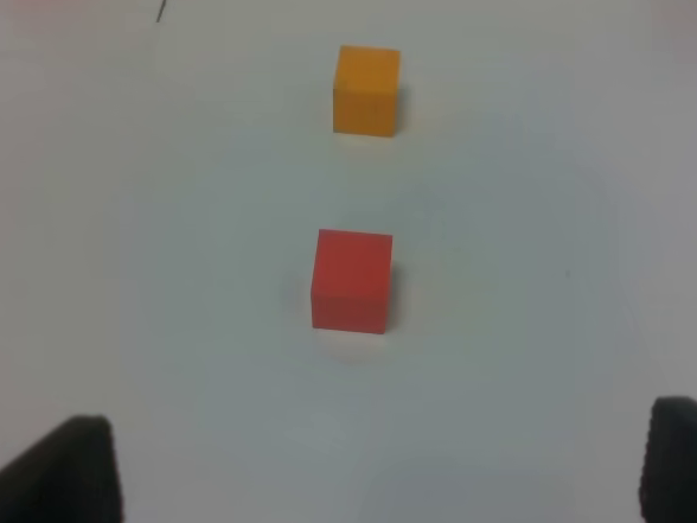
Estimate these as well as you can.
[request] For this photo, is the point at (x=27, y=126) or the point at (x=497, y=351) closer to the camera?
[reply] point at (x=497, y=351)
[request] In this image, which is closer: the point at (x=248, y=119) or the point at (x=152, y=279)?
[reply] point at (x=152, y=279)
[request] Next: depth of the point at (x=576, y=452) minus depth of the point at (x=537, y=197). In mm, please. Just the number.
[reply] -96
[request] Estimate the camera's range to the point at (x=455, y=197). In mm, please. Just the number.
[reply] 457
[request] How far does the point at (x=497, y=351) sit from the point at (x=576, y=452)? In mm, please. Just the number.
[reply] 65
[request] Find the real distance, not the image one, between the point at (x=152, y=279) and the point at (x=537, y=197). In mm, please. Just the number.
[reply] 242
